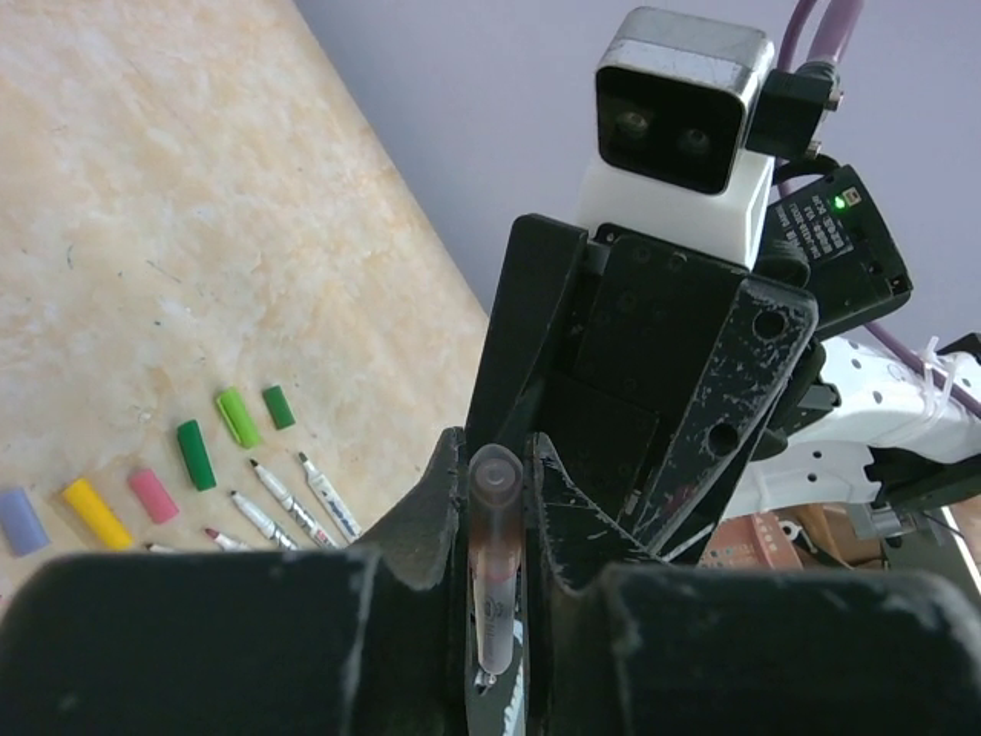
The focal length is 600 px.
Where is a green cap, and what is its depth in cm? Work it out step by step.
Pixel: (233, 410)
Opposite edges: (223, 391), (252, 447)
Span in the image = √((252 − 223)² + (447 − 391)²) = 63 px
Real span ≈ 4.1 cm
Distance from the camera = focal length × real span ÷ span in the image = 600 × 4.1 ÷ 63 = 39.0 cm
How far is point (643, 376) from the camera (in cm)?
17.7
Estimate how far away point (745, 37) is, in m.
0.15
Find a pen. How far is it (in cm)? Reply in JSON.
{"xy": [270, 482], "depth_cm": 39.4}
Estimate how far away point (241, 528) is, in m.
0.37
